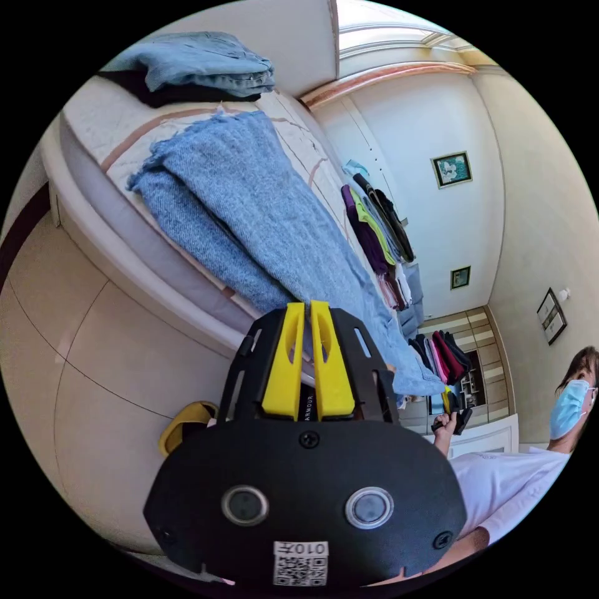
Q: distance between the spot at (428, 269) and the spot at (392, 279)? Report lengths in metres. About 2.7 metres, straight-line.
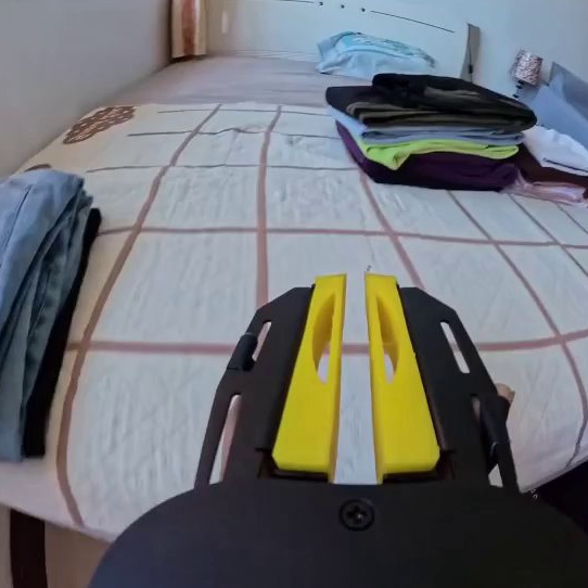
Q: distance between the spot at (157, 170) and the spot at (191, 305)? Report lengths in metres. About 0.4 metres, straight-line.
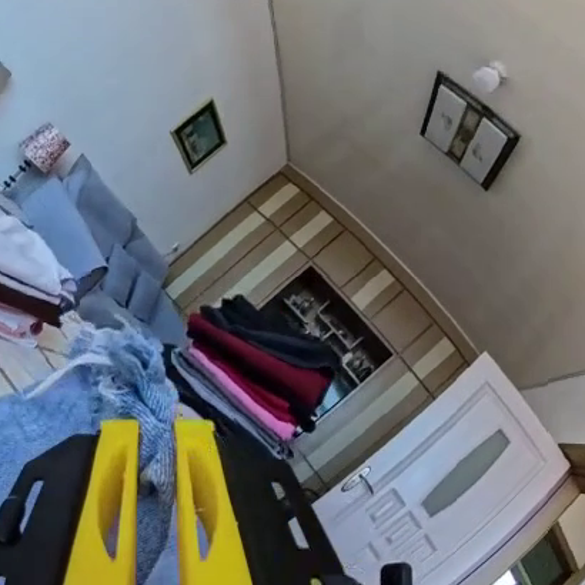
Q: distance between the spot at (361, 490) and the spot at (318, 261)? Report lengths in metres. About 2.8 metres, straight-line.
